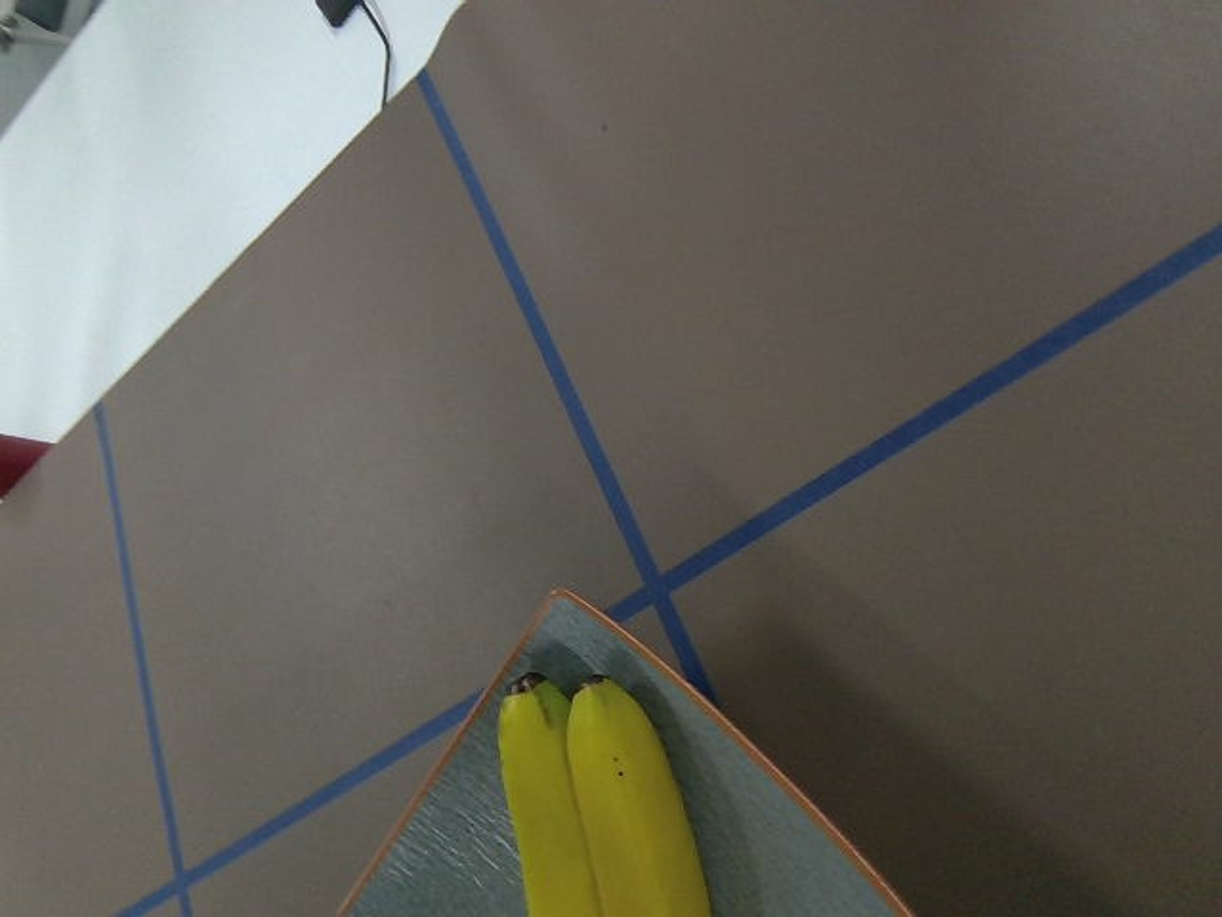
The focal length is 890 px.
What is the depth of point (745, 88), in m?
0.458
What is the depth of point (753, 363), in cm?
43.0
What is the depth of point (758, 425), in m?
0.423
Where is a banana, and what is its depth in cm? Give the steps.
Position in the image: (631, 801)
Edges: (581, 812), (678, 790)
Apparent size = √((678 - 581)² + (812 - 790)²) = 99 px
Physical size ≈ 4.0 cm
Distance = focal length · physical size / apparent size = 890 · 4.0 / 99 = 36.0 cm
